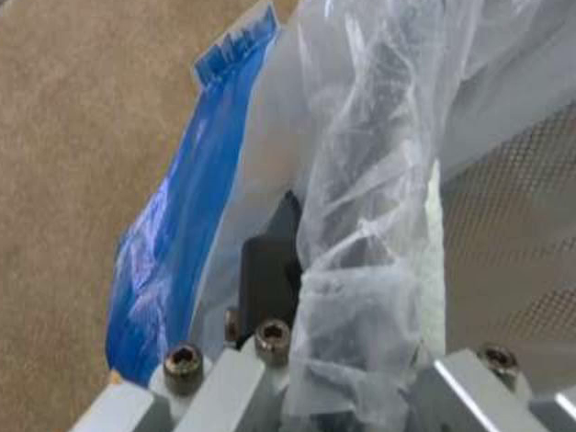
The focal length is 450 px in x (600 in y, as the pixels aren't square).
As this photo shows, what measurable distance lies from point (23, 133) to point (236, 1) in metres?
0.394

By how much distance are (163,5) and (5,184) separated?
0.340 m

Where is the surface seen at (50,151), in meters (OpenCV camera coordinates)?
(-0.285, -0.059, 0.524)

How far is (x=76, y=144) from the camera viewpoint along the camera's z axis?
1.773 feet

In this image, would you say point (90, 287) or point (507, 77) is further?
point (90, 287)

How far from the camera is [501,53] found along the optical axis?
0.124 metres

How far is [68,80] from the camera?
0.581 metres

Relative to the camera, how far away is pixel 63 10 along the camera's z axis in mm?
637

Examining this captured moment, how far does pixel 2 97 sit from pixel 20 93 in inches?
0.84

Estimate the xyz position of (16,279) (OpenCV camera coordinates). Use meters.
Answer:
(-0.278, 0.049, 0.443)

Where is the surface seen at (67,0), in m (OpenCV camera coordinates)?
(-0.323, -0.238, 0.647)

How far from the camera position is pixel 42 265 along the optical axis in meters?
0.459

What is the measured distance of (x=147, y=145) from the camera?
574 mm

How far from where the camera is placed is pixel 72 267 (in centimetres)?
46.8

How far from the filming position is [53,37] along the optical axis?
608 millimetres

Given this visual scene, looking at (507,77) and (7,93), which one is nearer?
(507,77)

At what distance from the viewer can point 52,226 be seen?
1.581ft

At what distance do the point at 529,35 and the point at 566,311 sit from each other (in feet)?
0.393

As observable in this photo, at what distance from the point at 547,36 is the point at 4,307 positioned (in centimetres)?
47.5

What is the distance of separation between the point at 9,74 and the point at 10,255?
20.6cm
